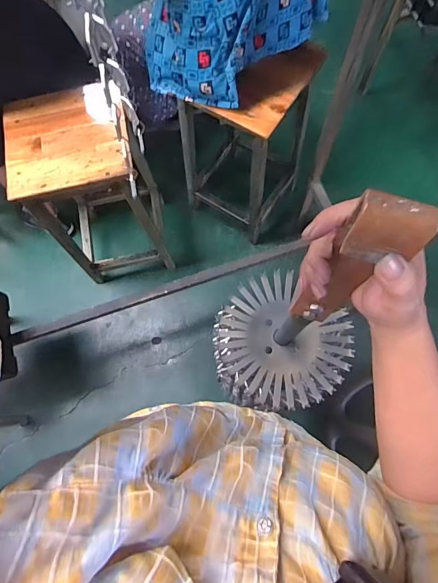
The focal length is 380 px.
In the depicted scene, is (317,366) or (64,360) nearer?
(317,366)

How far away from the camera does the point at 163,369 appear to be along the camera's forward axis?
135.0 cm

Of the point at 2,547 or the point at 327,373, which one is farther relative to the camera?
the point at 327,373

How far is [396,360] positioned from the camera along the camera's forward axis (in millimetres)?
303

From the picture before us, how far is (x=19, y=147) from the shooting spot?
0.900 m

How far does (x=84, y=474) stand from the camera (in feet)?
0.634

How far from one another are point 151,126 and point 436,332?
1285 millimetres

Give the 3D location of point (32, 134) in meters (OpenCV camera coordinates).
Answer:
(-0.458, -0.386, 0.910)

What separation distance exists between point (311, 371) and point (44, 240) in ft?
4.217

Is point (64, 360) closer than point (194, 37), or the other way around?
point (194, 37)

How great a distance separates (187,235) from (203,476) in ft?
4.119

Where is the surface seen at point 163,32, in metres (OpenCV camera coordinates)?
(-0.128, -0.590, 0.845)

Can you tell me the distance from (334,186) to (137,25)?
4.092 feet

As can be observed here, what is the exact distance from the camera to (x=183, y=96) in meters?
0.909

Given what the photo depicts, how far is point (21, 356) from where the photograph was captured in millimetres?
1321

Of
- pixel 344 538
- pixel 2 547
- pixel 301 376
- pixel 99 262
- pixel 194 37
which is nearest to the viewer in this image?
pixel 2 547

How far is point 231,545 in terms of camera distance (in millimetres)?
226

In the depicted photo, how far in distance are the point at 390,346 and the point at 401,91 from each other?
64.27 inches

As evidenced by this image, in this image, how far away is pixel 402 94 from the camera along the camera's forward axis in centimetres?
154.5

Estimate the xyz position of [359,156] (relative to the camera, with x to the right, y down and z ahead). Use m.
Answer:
(0.655, -0.631, 1.751)

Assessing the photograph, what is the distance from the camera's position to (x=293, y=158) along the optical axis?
4.443ft

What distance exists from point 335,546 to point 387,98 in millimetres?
1771

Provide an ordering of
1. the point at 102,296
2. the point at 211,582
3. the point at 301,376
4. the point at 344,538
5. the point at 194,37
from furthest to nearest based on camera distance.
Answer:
the point at 102,296 → the point at 194,37 → the point at 301,376 → the point at 344,538 → the point at 211,582
